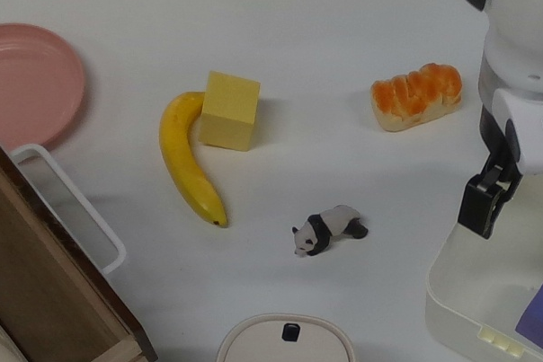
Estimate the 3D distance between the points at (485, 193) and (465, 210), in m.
0.04
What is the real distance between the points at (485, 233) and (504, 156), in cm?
11.5
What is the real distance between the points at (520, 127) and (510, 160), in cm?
8.6
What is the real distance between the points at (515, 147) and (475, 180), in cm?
9.2
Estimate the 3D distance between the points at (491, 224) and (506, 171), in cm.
7.6
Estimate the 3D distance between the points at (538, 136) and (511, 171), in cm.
11.1
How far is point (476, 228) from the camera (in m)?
0.73
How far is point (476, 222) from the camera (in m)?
0.73
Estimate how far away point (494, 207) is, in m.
0.74
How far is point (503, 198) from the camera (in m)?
0.73
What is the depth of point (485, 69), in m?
0.62
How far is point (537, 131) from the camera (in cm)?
59.9
